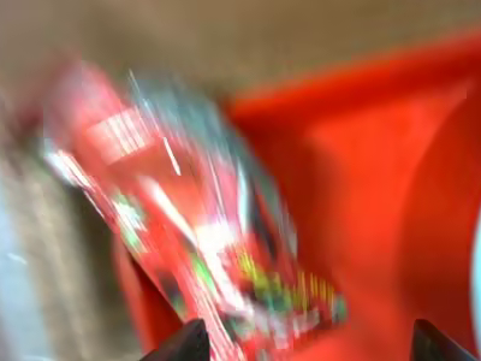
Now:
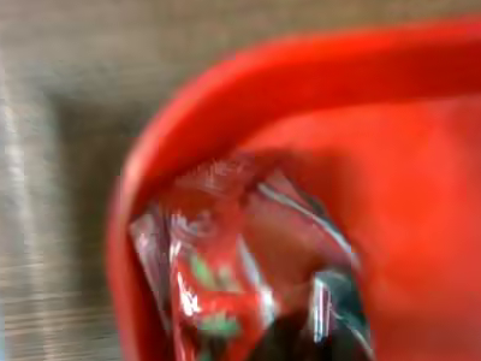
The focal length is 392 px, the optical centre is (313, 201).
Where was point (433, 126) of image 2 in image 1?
[320, 148]
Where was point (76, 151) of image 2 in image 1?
[84, 203]
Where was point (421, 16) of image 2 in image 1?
[299, 78]
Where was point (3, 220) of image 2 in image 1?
[40, 260]
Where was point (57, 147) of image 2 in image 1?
[71, 203]
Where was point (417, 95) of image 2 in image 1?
[305, 129]
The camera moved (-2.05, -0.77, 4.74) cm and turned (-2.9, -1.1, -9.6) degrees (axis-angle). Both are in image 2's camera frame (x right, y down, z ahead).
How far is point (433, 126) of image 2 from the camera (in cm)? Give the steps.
In image 1: (320, 148)
Lens distortion: small
Corrected for the turn = (320, 148) rotated by (2.9, 1.1, 9.6) degrees = (338, 130)
Shift in x = 338 − 433 = -95 px
Pixels from centre = 338 − 313 = 25 px
Depth = (focal length × move right − pixels from centre × move ahead) / shift = (392 × (-2.05) − 25 × 4.74) / (-95) = (-803.6 − 118.5) / (-95) = -922.1 / (-95) = 9.7 cm
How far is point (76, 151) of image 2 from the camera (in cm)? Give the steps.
In image 1: (84, 203)
Lens distortion: small
Corrected for the turn = (84, 203) rotated by (2.9, 1.1, 9.6) degrees = (98, 146)
Shift in x = 98 − 76 = 22 px
Pixels from centre = 98 − 313 = -215 px
Depth = (focal length × move right − pixels from centre × move ahead) / shift = (392 × (-2.05) − (-215) × 4.74) / 22 = (-803.6 − (-1019.1)) / 22 = 215.5 / 22 = 9.8 cm
